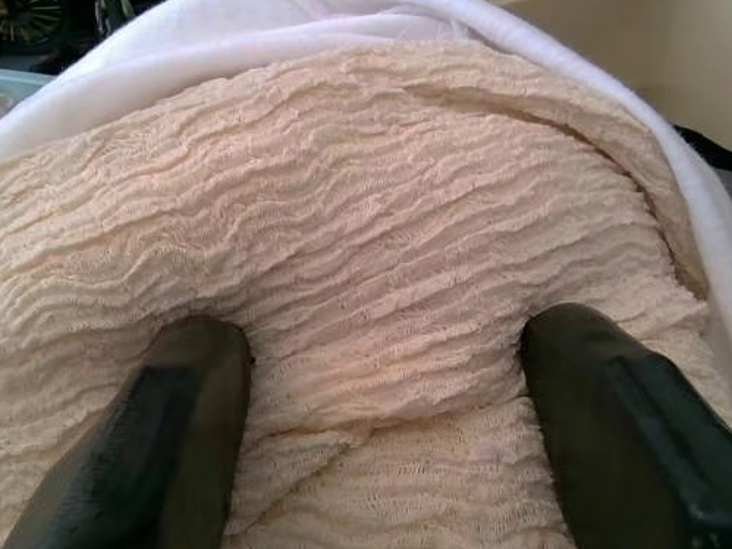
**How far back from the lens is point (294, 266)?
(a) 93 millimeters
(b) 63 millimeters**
(a)

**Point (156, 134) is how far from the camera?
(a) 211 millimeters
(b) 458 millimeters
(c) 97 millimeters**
(c)

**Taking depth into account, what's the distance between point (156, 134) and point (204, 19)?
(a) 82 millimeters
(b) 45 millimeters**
(b)

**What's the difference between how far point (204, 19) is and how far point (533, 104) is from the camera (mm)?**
22 millimeters

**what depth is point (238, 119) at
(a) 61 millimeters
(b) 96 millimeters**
(b)

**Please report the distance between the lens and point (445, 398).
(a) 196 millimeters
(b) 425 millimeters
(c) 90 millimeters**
(c)

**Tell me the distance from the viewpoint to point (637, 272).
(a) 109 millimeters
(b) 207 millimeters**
(a)

